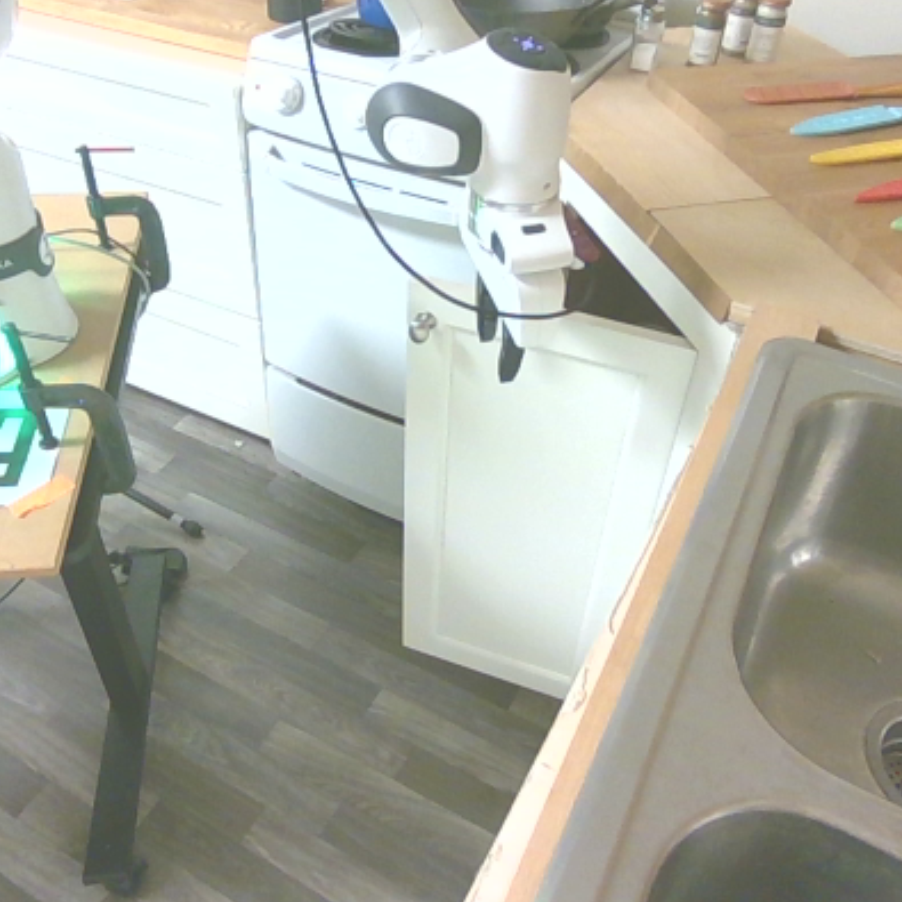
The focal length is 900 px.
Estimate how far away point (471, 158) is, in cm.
77.2
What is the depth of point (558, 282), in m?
0.807
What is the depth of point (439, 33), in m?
0.831
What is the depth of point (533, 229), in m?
0.800
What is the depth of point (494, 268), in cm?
87.8
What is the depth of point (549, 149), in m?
0.769
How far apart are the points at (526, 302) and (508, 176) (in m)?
0.112
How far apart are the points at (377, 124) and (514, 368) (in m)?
0.292
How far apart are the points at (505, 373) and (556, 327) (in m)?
0.117
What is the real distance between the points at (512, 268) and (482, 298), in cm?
17.4
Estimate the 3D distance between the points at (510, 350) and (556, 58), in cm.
29.0
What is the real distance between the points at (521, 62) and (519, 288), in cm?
19.1
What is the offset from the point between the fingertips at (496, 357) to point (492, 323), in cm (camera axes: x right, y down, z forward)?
-0.4, -3.8, 1.2
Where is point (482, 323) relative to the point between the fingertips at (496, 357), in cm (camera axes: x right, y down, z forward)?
-1.4, -3.8, 0.9
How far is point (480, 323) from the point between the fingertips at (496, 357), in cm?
4.2
